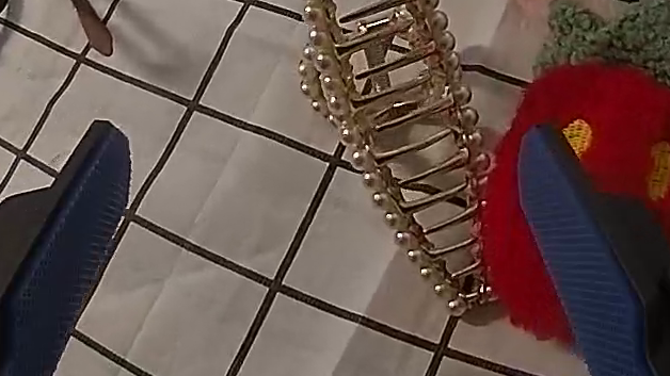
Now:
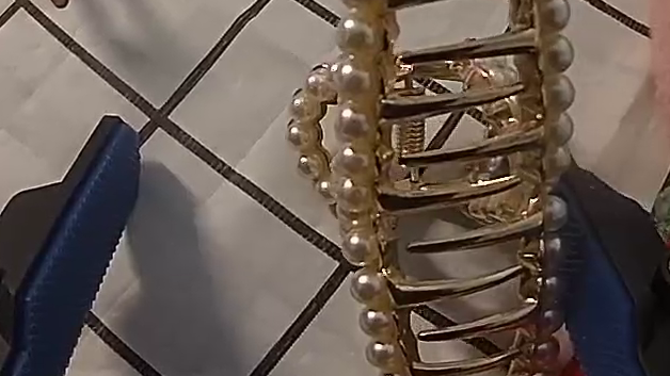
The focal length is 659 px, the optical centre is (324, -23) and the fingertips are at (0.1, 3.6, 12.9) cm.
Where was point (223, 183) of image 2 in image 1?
[243, 133]
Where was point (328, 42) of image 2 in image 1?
[289, 27]
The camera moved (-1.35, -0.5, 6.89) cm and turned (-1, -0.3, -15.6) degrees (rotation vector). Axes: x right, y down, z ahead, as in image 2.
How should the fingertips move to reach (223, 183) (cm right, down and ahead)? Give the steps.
Match in image 1: (243, 133)
Lens distortion: small
With the camera's turn undone = (243, 133) rotated by (1, 0.3, 15.6) degrees = (210, 94)
Disparity in y = 94 - 183 = -89 px
Pixels from centre = 94 - (-23) = 117 px
Depth = (focal length * move down - pixels from centre * move ahead) / disparity = (659 * (-0.5) - 117 * 6.89) / (-89) = (-329.5 - 806.13) / (-89) = -1135.63 / (-89) = 12.8 cm
Right of the camera ~ -2.0 cm
Down from the camera ~ 4.2 cm
Offset = (right, down, depth) - fingertips = (-2.0, 4.2, 12.8) - (0.1, 3.6, 12.9) = (-2.1, 0.6, -0.1) cm
Between the fingers? maybe
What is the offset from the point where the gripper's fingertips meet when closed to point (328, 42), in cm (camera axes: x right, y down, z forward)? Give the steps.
Match in image 1: (289, 27)
Lens distortion: small
With the camera's turn undone = (289, 27) rotated by (1, 0.3, 15.6) degrees = (282, 5)
Disparity in x = 282 - 328 = -46 px
Pixels from centre = 282 - 324 = -42 px
Depth = (focal length * move right - pixels from centre * move ahead) / disparity = (659 * (-1.35) - (-42) * 6.89) / (-46) = (-889.65 - (-289.38)) / (-46) = -600.27 / (-46) = 13.0 cm
Right of the camera = (x - centre x) * depth / focal length = (328 - 324) * 13.0 / 659 = 0.1 cm
Down from the camera = (y - centre y) * depth / focal length = (42 - (-23)) * 13.0 / 659 = 1.3 cm
Offset = (right, down, depth) - fingertips = (0.1, 1.3, 13.0) - (0.1, 3.6, 12.9) = (0.0, -2.3, 0.1) cm
Between the fingers? no
